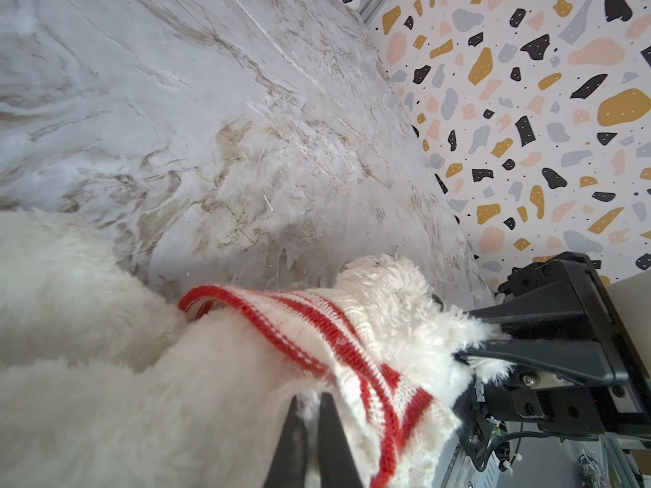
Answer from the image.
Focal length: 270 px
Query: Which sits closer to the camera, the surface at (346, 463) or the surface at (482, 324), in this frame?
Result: the surface at (346, 463)
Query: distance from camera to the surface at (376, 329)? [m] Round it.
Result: roughly 0.14 m
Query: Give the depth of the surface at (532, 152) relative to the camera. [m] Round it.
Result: roughly 0.61 m
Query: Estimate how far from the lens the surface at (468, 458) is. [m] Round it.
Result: roughly 0.36 m
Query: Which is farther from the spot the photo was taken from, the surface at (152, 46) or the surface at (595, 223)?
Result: the surface at (595, 223)
